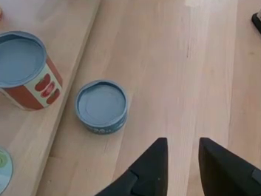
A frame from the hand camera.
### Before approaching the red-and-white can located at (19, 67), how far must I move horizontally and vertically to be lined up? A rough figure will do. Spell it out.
one hundred fifty-one millimetres left, then fifteen millimetres up

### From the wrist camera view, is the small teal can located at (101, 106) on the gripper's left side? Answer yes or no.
yes

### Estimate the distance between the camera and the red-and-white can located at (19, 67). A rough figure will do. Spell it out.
two hundred thirty-four millimetres

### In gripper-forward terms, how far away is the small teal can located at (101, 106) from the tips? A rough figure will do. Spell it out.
one hundred eighty-seven millimetres

